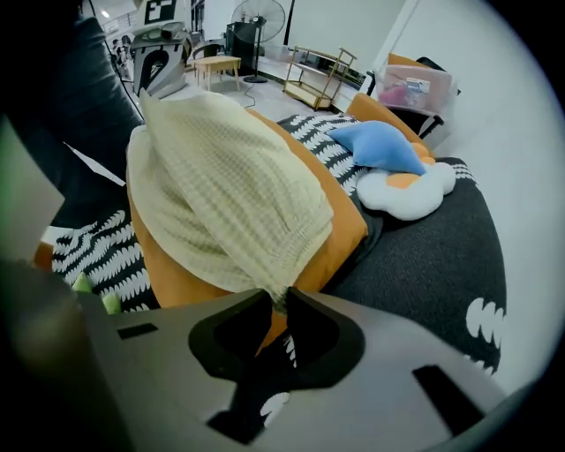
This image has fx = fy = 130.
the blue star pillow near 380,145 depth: 0.32 metres
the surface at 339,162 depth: 0.40 metres
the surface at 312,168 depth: 0.26 metres
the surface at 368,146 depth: 0.34 metres
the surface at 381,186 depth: 0.32 metres
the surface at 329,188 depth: 0.25 metres
